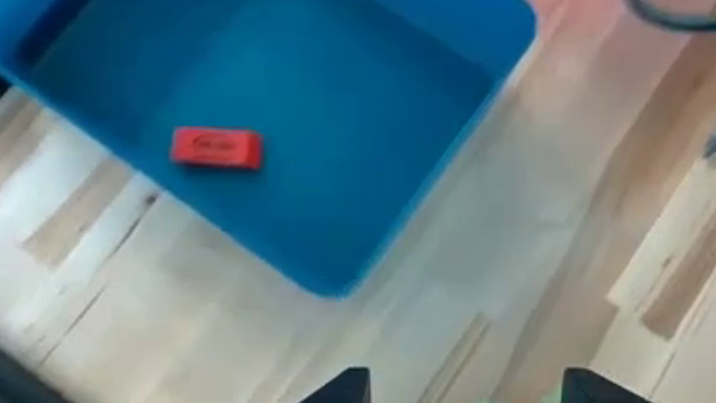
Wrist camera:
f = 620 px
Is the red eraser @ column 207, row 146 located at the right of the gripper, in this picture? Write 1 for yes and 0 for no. 0
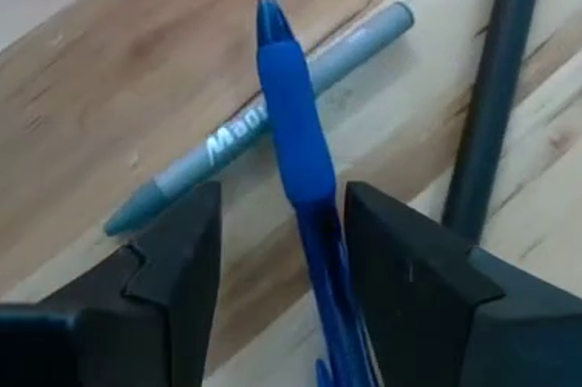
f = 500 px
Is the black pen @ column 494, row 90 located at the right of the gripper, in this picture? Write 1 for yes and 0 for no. 1
